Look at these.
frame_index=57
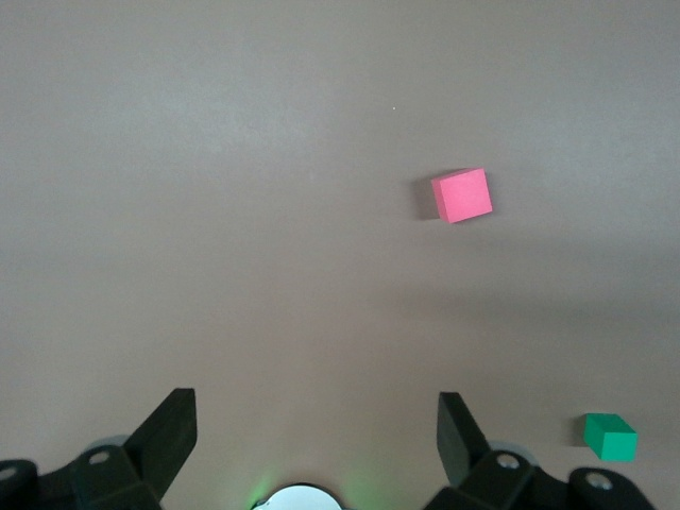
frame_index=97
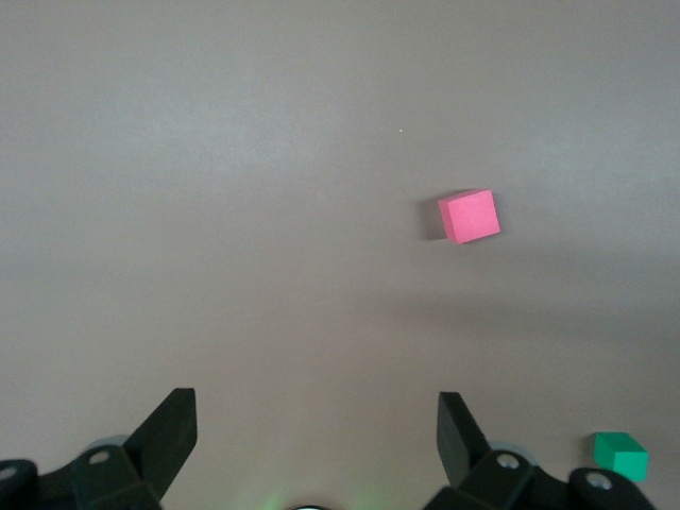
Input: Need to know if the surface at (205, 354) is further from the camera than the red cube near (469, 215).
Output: Yes
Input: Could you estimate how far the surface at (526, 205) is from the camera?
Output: 60.4 cm or so.
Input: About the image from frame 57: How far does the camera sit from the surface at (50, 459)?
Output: Approximately 72.6 cm.
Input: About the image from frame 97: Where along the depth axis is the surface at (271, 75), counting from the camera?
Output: Depth: 58.0 cm.
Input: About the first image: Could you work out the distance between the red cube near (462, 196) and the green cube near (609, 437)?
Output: Approximately 44.4 cm.
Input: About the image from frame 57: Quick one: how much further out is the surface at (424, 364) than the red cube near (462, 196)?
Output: Something like 11.6 cm.
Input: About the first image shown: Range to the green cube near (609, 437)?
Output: Approximately 62.7 cm.
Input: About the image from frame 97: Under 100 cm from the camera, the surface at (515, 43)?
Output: Yes
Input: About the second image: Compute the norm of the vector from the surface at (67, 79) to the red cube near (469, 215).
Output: Around 60.1 cm, point to point.
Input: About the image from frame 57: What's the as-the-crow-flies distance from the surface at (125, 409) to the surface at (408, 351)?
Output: Estimated: 49.1 cm.
